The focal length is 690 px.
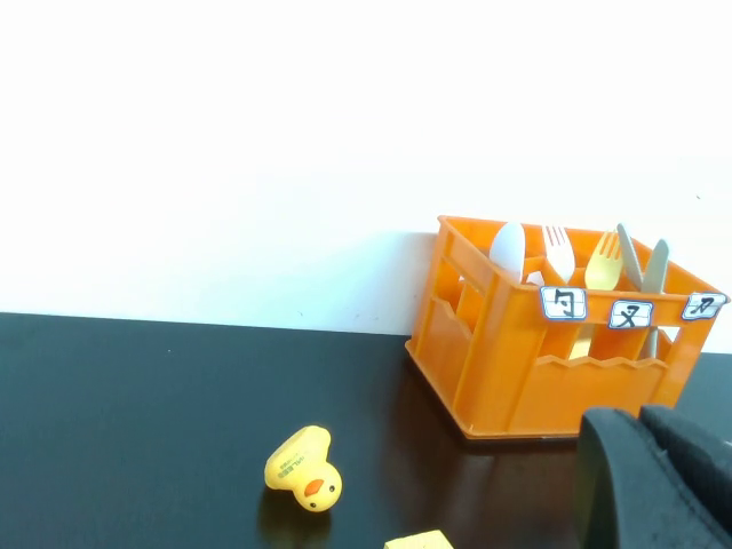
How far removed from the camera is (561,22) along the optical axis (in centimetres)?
55.7

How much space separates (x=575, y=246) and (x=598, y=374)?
13.2 centimetres

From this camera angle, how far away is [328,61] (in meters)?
0.53

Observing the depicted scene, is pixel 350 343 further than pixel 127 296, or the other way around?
pixel 350 343

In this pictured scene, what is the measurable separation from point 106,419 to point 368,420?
0.632 ft

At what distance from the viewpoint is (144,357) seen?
0.55 metres

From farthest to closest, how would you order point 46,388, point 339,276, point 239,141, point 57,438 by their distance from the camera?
point 339,276 > point 239,141 > point 46,388 > point 57,438

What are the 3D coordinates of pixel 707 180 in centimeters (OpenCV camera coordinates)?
(32.6, -9.9, 65.8)

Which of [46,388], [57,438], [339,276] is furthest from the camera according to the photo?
[339,276]

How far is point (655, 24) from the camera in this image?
1.897ft

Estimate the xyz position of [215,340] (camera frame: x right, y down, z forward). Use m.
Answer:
(-0.128, 0.049, 0.602)

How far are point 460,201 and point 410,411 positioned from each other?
190 mm

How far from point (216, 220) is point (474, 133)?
228 mm

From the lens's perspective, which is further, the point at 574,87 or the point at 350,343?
the point at 350,343

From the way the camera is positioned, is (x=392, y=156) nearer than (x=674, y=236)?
Yes

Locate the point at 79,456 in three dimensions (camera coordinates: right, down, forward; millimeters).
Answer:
(-176, 108, 435)

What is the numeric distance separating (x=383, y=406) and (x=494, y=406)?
90mm

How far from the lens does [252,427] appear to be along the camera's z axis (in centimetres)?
50.1

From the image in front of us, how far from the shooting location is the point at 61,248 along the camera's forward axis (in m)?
0.55

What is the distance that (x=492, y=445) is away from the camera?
1.810ft

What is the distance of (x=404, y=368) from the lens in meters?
0.63

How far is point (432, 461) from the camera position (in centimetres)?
51.4

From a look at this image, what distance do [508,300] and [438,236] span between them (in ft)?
0.43
